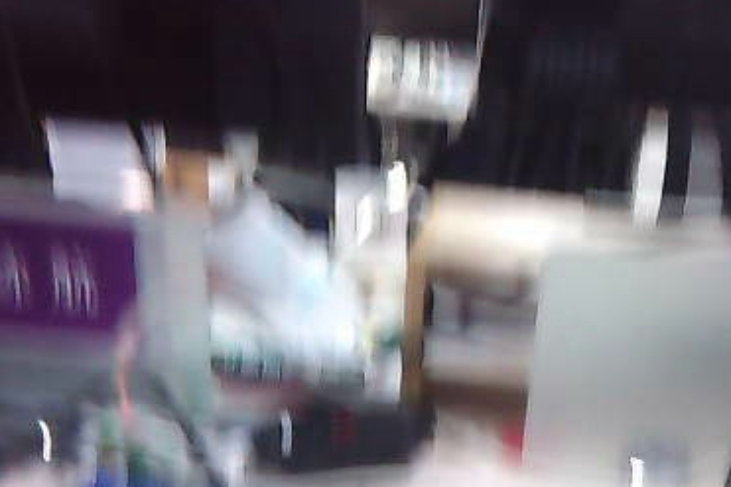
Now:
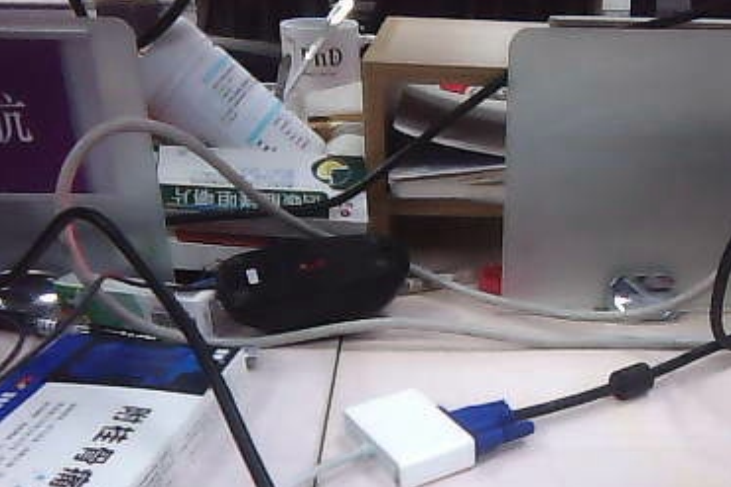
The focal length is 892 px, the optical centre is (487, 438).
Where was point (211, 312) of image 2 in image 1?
[244, 462]
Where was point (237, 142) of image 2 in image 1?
[285, 299]
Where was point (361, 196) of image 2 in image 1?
[395, 355]
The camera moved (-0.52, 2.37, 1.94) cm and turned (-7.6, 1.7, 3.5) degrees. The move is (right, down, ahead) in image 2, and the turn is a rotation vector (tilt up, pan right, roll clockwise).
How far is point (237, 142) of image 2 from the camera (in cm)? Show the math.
Match in image 1: (285, 299)
Lens distortion: small
With the camera's turn undone = (285, 299) rotated by (7.6, -1.7, -3.5) degrees = (238, 187)
Shift in y = 187 - 142 = 45 px
Pixels from centre = 187 - 438 = -251 px
Depth = (focal length * move down - pixels from centre * move ahead) / shift = (892 * 2.37 - (-251) * 1.94) / 45 = (2114.04 - (-486.94)) / 45 = 2600.98 / 45 = 57.8 cm
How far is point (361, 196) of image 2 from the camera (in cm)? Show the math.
Match in image 1: (395, 355)
Lens distortion: small
With the camera's turn undone = (395, 355) rotated by (7.6, -1.7, -3.5) degrees = (357, 240)
Shift in y = 240 - 196 = 44 px
Pixels from centre = 240 - 438 = -198 px
Depth = (focal length * move down - pixels from centre * move ahead) / shift = (892 * 2.37 - (-198) * 1.94) / 44 = (2114.04 - (-384.12)) / 44 = 2498.16 / 44 = 56.8 cm
